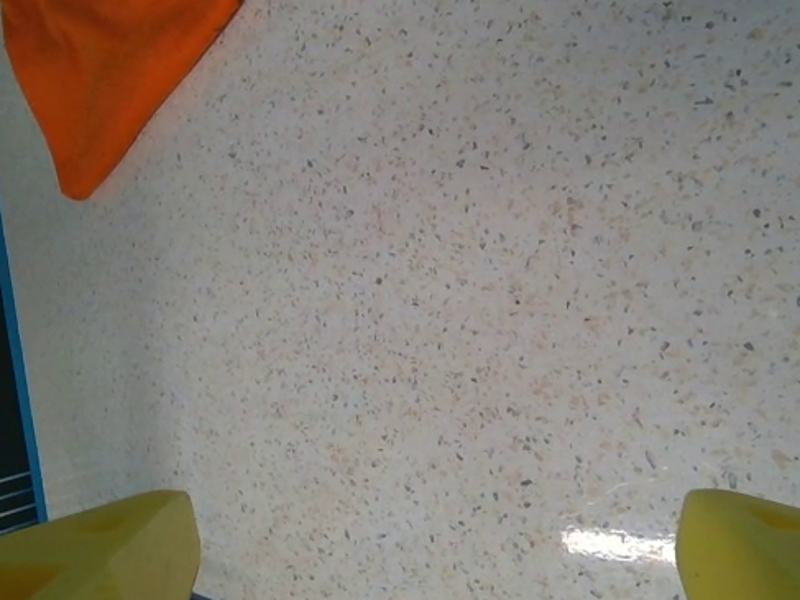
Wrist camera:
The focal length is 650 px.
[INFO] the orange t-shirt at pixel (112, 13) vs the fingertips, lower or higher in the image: Higher
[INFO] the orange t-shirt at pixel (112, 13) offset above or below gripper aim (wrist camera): Up 4.5 cm
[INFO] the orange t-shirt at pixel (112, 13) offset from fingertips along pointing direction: 38.9 cm
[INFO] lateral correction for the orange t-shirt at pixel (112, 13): Left 21.2 cm
